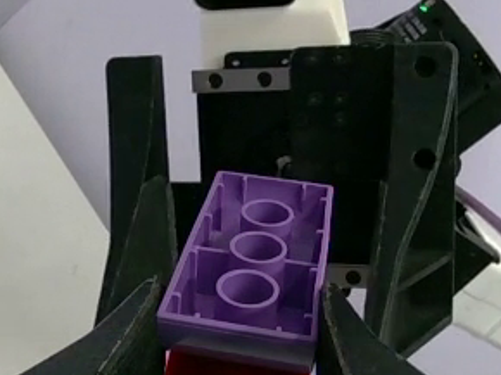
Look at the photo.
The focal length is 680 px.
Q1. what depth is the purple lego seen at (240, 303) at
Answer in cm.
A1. Close to 14.3 centimeters.

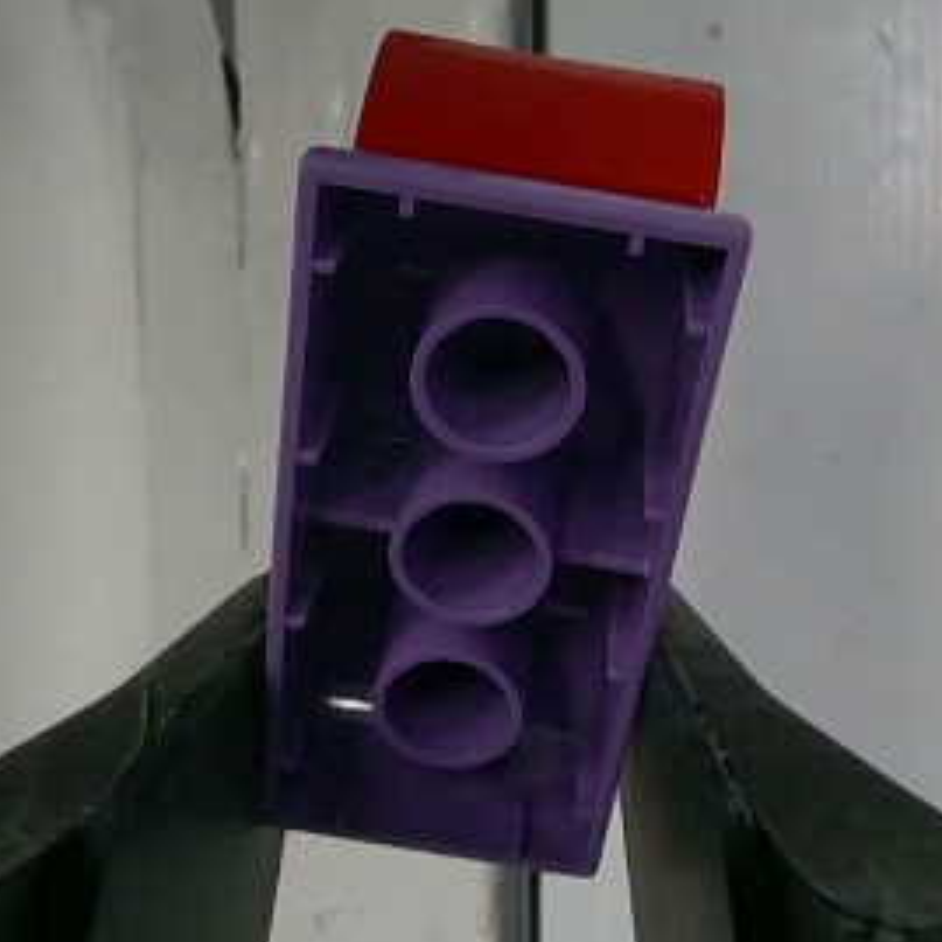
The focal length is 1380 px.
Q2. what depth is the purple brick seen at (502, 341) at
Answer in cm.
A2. Close to 10.1 centimeters.

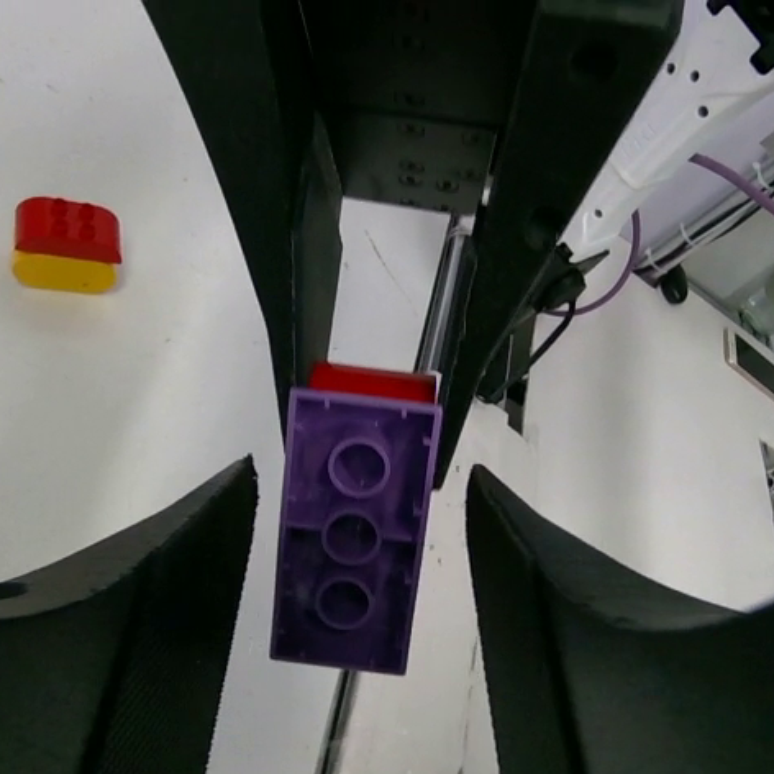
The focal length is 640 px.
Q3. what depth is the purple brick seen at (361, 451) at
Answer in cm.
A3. Close to 13.5 centimeters.

